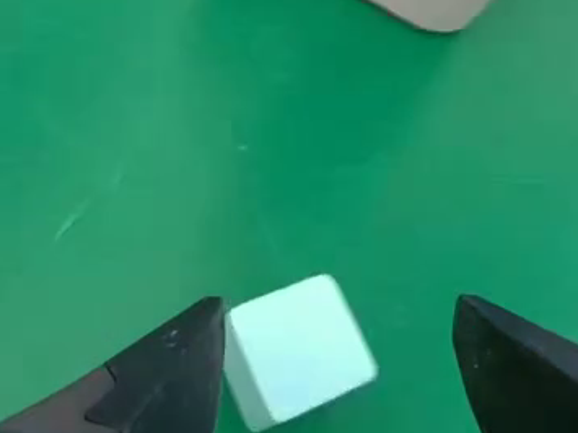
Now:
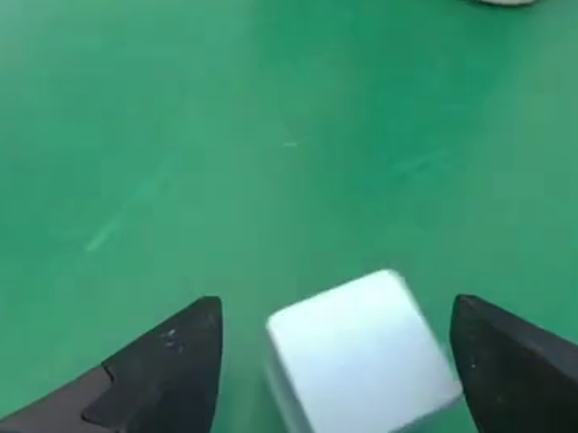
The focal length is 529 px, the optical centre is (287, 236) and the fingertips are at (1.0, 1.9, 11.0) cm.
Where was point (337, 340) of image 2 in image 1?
[287, 334]
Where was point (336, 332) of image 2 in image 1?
[286, 328]
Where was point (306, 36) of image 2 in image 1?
[254, 42]
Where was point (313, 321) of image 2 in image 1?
[267, 317]
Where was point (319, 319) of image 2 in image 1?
[272, 316]
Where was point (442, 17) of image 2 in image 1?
[378, 36]
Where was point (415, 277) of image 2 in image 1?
[343, 275]
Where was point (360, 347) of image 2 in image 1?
[304, 340]
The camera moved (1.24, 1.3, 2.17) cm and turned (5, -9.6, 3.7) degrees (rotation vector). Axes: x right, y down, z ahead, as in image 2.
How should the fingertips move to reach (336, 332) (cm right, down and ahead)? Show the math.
Same point in image 1: (286, 328)
Lens distortion: small
Without the rotation = (286, 328) rotated by (-5, 9.6, -3.7) degrees = (384, 375)
Disparity in x = 384 - 336 = 48 px
Pixels from centre = 384 - 287 = 97 px
Depth = (focal length * move right - pixels from centre * move ahead) / disparity = (529 * 1.24 - 97 * 2.17) / 48 = (655.96 - 210.49) / 48 = 445.47 / 48 = 9.3 cm
Right of the camera = (x - centre x) * depth / focal length = (336 - 287) * 9.3 / 529 = 0.9 cm
Down from the camera = (y - centre y) * depth / focal length = (332 - 236) * 9.3 / 529 = 1.7 cm
Offset = (right, down, depth) - fingertips = (0.9, 1.7, 9.3) - (1.0, 1.9, 11.0) = (-0.1, -0.2, -1.7) cm
If I closed now, would that point be between the fingertips? yes
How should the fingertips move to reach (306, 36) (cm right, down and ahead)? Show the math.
Same point in image 1: (254, 42)
Lens distortion: small
Without the rotation = (254, 42) rotated by (-5, 9.6, -3.7) degrees = (332, 92)
Disparity in y = 92 - 36 = 56 px
Pixels from centre = 92 - 236 = -144 px
Depth = (focal length * move down - pixels from centre * move ahead) / disparity = (529 * 1.3 - (-144) * 2.17) / 56 = (687.7 - (-312.48)) / 56 = 1000.18 / 56 = 17.9 cm
Right of the camera = (x - centre x) * depth / focal length = (306 - 287) * 17.9 / 529 = 0.6 cm
Down from the camera = (y - centre y) * depth / focal length = (36 - 236) * 17.9 / 529 = -6.8 cm
Offset = (right, down, depth) - fingertips = (0.6, -6.8, 17.9) - (1.0, 1.9, 11.0) = (-0.4, -8.7, 6.9) cm
If I closed now, would that point be between the fingertips? no
